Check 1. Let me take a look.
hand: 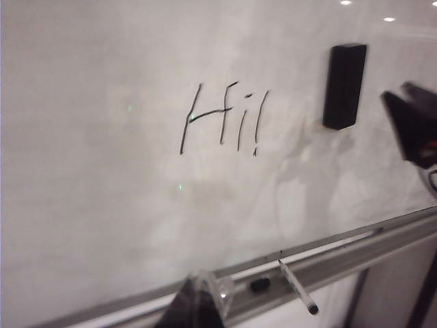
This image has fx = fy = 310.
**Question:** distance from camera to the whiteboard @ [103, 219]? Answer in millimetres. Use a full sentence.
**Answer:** The distance between the lens and the whiteboard @ [103, 219] is 364 millimeters.

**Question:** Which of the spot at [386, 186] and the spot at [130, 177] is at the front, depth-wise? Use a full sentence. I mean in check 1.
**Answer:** From the camera's viewpoint, the closer of the spot at [386, 186] and the spot at [130, 177] is the spot at [130, 177].

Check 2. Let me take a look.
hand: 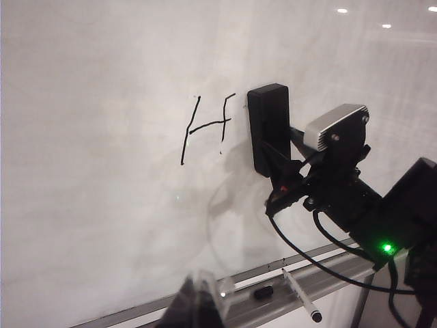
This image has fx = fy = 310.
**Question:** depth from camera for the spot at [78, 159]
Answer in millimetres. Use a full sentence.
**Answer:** The z-distance from the camera to the spot at [78, 159] is 320 millimeters.

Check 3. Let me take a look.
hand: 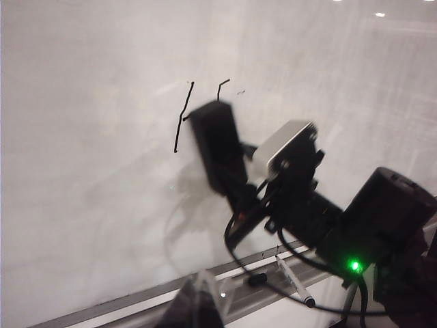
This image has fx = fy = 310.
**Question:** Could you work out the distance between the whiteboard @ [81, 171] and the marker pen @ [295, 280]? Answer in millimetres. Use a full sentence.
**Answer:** The estimated distance from the marker pen @ [295, 280] to the whiteboard @ [81, 171] is 382 millimeters.

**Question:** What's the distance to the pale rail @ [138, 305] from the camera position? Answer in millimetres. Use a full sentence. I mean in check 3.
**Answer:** Measured from the camera, the pale rail @ [138, 305] is 438 millimeters away.

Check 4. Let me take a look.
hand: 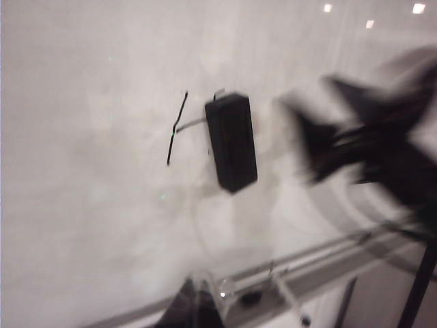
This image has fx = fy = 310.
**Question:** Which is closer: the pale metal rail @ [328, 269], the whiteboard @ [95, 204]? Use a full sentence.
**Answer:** For the pale metal rail @ [328, 269] versus the whiteboard @ [95, 204], closer to the camera is the whiteboard.

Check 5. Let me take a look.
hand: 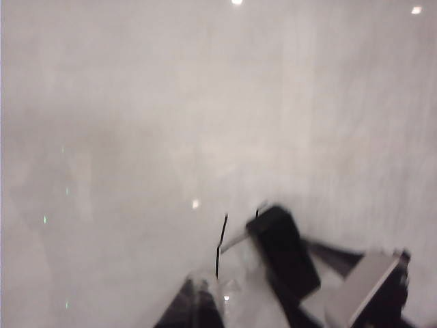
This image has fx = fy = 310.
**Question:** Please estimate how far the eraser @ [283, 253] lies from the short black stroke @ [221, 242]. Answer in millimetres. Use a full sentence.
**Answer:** From the eraser @ [283, 253] to the short black stroke @ [221, 242] it is 72 millimeters.

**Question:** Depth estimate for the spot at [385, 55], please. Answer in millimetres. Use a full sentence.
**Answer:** The estimated depth of the spot at [385, 55] from the camera is 369 millimeters.

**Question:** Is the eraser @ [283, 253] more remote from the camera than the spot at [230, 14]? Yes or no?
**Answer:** Yes

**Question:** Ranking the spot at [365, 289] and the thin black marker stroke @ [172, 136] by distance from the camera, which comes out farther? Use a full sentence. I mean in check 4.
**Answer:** Of the spot at [365, 289] and the thin black marker stroke @ [172, 136], the one sitting further away is the spot at [365, 289].

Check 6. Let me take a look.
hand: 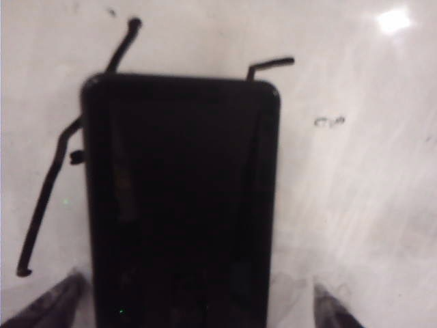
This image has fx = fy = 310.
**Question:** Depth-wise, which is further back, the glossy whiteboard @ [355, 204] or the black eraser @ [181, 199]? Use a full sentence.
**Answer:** When the glossy whiteboard @ [355, 204] and the black eraser @ [181, 199] are compared by camera distance, the farther is the glossy whiteboard.

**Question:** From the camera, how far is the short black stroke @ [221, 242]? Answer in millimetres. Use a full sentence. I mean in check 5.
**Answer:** In camera coordinates, the short black stroke @ [221, 242] has a depth of 354 millimeters.

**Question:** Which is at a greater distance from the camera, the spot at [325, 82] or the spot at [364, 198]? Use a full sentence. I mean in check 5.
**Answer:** Between the spot at [325, 82] and the spot at [364, 198], the one lying at greater depth is the spot at [364, 198].

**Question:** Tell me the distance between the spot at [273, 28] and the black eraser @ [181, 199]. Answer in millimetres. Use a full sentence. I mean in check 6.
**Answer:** The distance of the spot at [273, 28] from the black eraser @ [181, 199] is about 61 millimeters.

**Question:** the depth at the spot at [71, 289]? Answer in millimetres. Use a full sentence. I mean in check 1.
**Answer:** The camera is separated from the spot at [71, 289] by 379 millimeters.

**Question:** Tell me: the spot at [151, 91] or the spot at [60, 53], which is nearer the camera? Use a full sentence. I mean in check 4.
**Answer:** Depth-wise, of the spot at [151, 91] and the spot at [60, 53], the nearer is the spot at [60, 53].

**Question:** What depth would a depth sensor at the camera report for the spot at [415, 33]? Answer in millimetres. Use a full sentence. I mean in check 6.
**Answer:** Seen from the camera, the spot at [415, 33] lies at a depth of 111 millimeters.

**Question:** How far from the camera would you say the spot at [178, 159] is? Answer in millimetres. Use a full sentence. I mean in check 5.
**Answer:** From where the picture was taken, the spot at [178, 159] is about 309 millimeters away.

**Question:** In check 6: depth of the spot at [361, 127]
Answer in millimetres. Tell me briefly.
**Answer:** The depth of the spot at [361, 127] is 115 millimeters.

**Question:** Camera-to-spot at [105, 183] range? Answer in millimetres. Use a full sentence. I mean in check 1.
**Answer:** The spot at [105, 183] has a depth from the camera of 347 millimeters.

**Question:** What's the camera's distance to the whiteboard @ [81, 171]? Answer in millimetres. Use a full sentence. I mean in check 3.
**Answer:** The distance between the lens and the whiteboard @ [81, 171] is 329 millimeters.

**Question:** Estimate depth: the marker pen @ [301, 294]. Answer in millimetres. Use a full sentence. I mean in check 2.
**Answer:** The marker pen @ [301, 294] appears at a camera distance of 518 millimeters.

